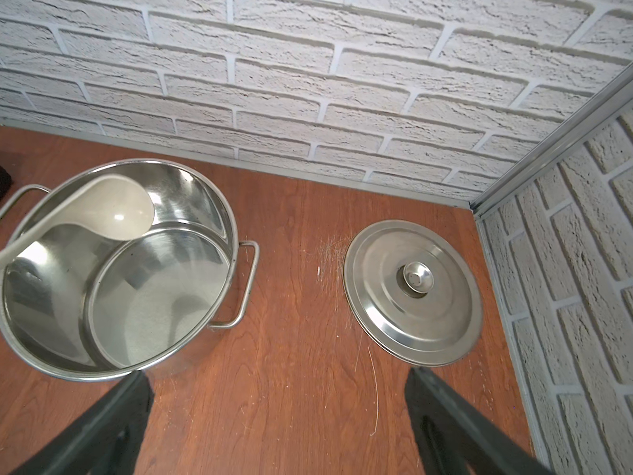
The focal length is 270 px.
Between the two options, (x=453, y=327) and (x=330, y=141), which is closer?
(x=453, y=327)

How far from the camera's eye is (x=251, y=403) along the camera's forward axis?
1.288 ft

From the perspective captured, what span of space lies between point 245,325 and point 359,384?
0.673 feet

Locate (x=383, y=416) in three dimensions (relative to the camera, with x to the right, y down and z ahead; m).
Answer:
(0.100, 0.257, 0.433)

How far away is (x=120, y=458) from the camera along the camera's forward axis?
0.071 m

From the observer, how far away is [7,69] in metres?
0.419

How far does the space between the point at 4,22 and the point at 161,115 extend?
0.844ft

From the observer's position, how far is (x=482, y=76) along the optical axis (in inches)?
18.20

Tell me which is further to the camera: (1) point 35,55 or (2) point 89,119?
(2) point 89,119

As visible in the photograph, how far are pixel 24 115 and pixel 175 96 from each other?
37.1cm

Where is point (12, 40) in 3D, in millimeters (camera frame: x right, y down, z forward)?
(-521, -316, 383)

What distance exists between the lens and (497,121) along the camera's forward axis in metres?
0.529

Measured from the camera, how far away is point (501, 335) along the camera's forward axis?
55.3 cm

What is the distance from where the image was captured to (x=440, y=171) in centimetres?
62.8

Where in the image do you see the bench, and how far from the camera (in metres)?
(284, 432), 0.388 metres

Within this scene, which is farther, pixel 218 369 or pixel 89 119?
pixel 89 119

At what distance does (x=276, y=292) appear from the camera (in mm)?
478

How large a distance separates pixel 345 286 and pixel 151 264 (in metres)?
0.351
